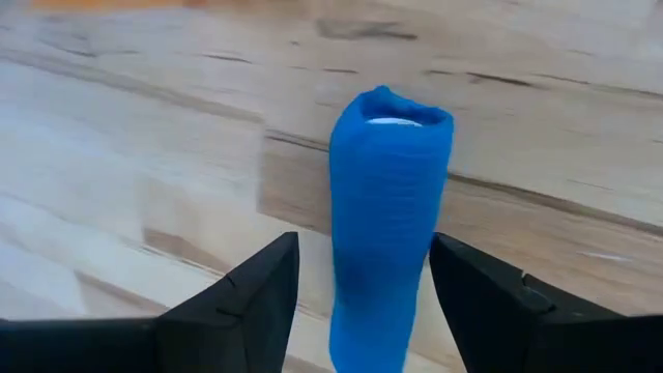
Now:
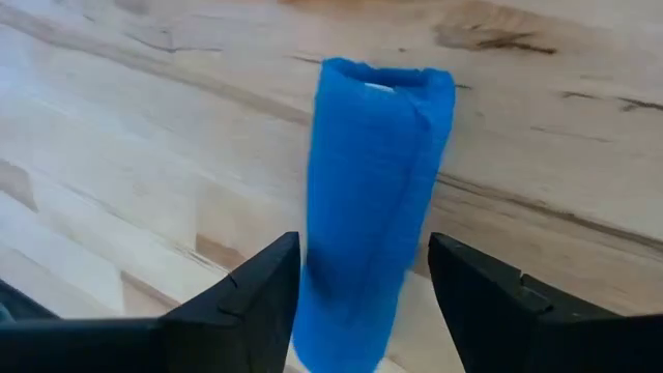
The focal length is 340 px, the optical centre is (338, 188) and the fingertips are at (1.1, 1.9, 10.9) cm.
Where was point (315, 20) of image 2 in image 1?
[219, 21]
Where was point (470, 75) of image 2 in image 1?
[353, 60]
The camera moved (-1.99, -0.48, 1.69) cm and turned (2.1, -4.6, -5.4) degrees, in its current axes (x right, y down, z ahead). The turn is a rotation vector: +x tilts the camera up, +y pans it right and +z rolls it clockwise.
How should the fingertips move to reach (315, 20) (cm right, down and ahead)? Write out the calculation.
Same point in image 1: (219, 21)
Lens distortion: small
Without the rotation = (219, 21) rotated by (-2.1, 4.6, 5.4) degrees = (265, 31)
Parallax in x = 265 - 315 = -50 px
Pixels from centre = 265 - 338 = -73 px
Depth = (focal length · move right - pixels from centre · move ahead) / parallax = (340 · (-1.99) - (-73) · 1.69) / (-50) = (-676.6 - (-123.37)) / (-50) = -553.23 / (-50) = 11.1 cm
Right of the camera = (x - centre x) · depth / focal length = (315 - 338) · 11.1 / 340 = -0.8 cm
Down from the camera = (y - centre y) · depth / focal length = (20 - 188) · 11.1 / 340 = -5.5 cm
From the fingertips = (right, down, depth) - fingertips = (-0.8, -5.5, 11.1) - (1.1, 1.9, 10.9) = (-1.9, -7.4, 0.2) cm
Between the fingers? no
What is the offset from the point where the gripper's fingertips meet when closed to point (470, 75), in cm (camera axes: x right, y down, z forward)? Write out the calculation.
Same point in image 1: (353, 60)
Lens distortion: small
Without the rotation = (353, 60) rotated by (-2.1, 4.6, 5.4) degrees = (391, 76)
Parallax in x = 391 - 470 = -79 px
Pixels from centre = 391 - 338 = 53 px
Depth = (focal length · move right - pixels from centre · move ahead) / parallax = (340 · (-1.99) - 53 · 1.69) / (-79) = (-676.6 - 89.57) / (-79) = -766.17 / (-79) = 9.7 cm
Right of the camera = (x - centre x) · depth / focal length = (470 - 338) · 9.7 / 340 = 3.8 cm
Down from the camera = (y - centre y) · depth / focal length = (75 - 188) · 9.7 / 340 = -3.2 cm
From the fingertips = (right, down, depth) - fingertips = (3.8, -3.2, 9.7) - (1.1, 1.9, 10.9) = (2.7, -5.1, -1.2) cm
Between the fingers? no
